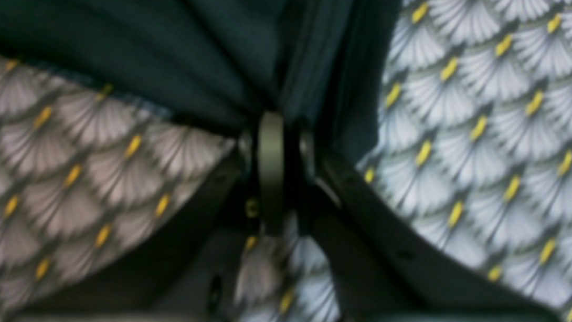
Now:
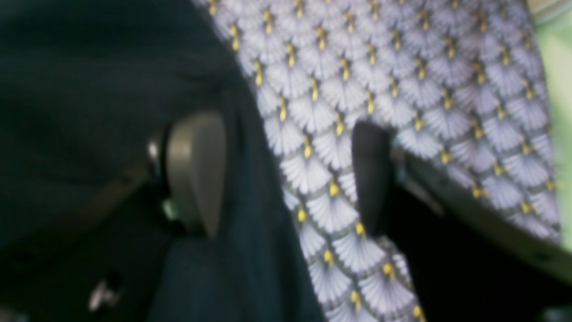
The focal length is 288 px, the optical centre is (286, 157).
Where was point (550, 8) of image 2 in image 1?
out of view
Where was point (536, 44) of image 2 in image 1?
out of view
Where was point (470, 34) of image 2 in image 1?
out of view
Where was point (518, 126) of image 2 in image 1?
out of view
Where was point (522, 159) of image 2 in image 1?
out of view
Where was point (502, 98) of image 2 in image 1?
out of view
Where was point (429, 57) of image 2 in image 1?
out of view
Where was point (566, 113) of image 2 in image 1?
out of view
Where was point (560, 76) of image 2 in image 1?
out of view
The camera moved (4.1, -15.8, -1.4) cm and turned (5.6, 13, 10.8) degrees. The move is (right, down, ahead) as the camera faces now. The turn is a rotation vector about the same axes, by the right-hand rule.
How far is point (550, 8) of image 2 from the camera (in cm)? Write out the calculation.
Same point in image 1: out of view, so can't triangulate
Depth ≈ 22.8 cm
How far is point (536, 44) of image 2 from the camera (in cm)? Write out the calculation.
Same point in image 1: out of view, so can't triangulate
Depth ≈ 22.2 cm
